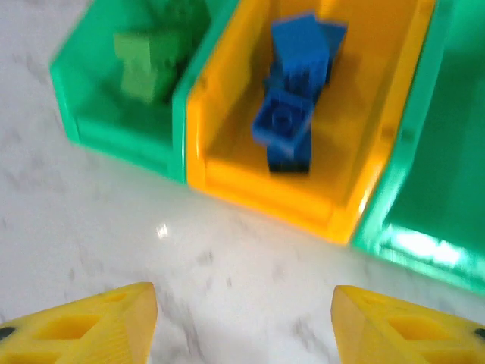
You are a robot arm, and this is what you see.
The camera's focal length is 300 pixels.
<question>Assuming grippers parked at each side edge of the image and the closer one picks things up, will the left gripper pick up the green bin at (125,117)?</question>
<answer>yes</answer>
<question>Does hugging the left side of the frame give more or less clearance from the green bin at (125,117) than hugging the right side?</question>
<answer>less</answer>
